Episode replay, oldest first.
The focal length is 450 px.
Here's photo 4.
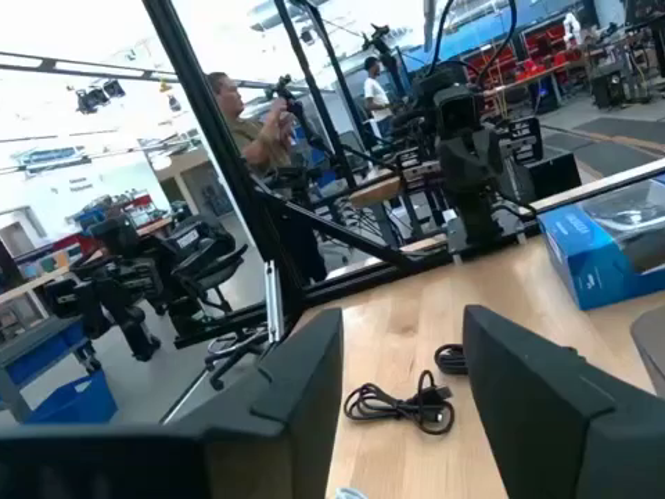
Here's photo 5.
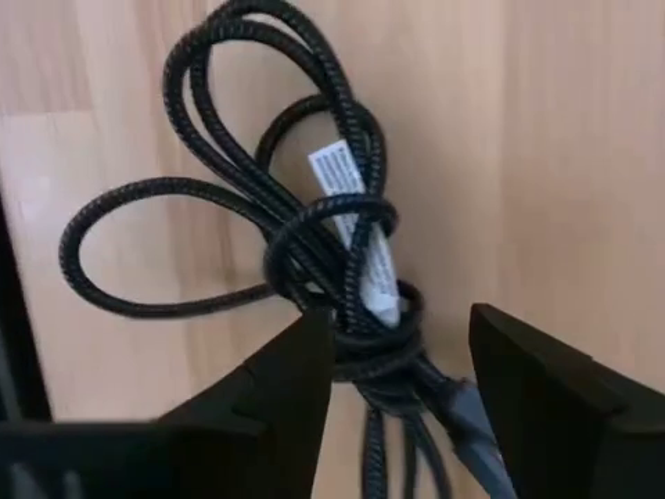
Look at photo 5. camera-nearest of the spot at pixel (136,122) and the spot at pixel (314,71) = the spot at pixel (314,71)
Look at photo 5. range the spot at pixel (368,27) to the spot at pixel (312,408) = 11 cm
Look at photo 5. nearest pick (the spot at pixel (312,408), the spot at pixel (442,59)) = the spot at pixel (312,408)
